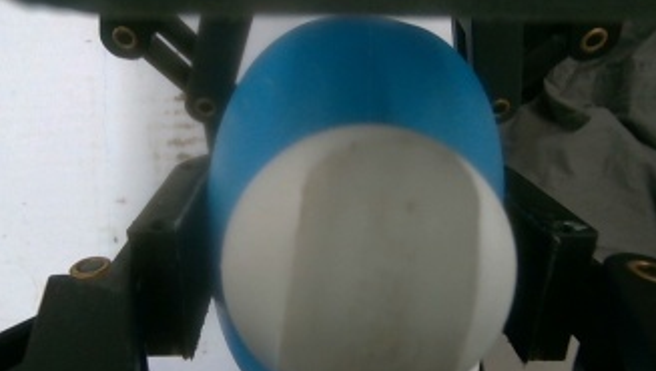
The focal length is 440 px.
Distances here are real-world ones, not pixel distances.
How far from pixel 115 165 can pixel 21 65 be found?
10.5cm

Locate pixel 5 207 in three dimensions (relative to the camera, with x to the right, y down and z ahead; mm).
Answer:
(-256, 18, 325)

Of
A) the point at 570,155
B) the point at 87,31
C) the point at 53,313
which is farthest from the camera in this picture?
the point at 570,155

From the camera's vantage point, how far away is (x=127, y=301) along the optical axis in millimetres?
62

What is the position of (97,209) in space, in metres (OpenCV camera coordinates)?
(-0.181, 0.019, 0.329)

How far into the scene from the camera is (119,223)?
0.33 meters

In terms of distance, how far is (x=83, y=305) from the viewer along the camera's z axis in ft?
0.20

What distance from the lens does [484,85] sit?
0.10 metres

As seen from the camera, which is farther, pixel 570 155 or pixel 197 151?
pixel 570 155

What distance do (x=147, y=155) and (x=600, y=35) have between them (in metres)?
0.31

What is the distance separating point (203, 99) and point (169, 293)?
4.4cm

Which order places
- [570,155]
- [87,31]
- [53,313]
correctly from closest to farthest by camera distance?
[53,313] < [87,31] < [570,155]

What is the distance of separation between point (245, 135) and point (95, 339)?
39 millimetres

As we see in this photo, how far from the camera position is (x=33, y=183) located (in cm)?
32.4

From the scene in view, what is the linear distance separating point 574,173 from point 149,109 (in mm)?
387

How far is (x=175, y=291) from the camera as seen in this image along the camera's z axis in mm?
72

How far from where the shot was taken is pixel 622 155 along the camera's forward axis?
41.9cm

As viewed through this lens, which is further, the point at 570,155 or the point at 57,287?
the point at 570,155

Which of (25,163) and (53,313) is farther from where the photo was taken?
(25,163)

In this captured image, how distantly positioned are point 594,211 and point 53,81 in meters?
0.49

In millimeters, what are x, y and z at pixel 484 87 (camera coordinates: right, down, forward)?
(34, -21, 97)

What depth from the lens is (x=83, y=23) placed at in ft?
1.02

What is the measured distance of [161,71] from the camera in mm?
96
